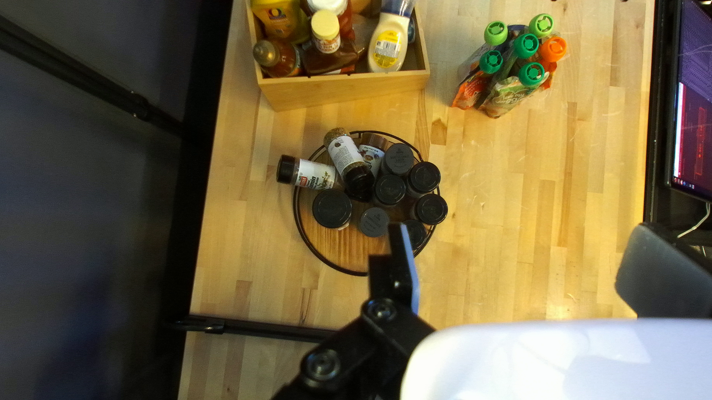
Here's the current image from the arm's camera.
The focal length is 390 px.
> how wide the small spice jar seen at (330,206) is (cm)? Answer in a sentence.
A grasp on the small spice jar seen at (330,206) requires a jaw opening of about 5.4 cm.
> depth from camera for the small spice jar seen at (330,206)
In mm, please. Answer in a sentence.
The small spice jar seen at (330,206) sits 531 mm from the camera.
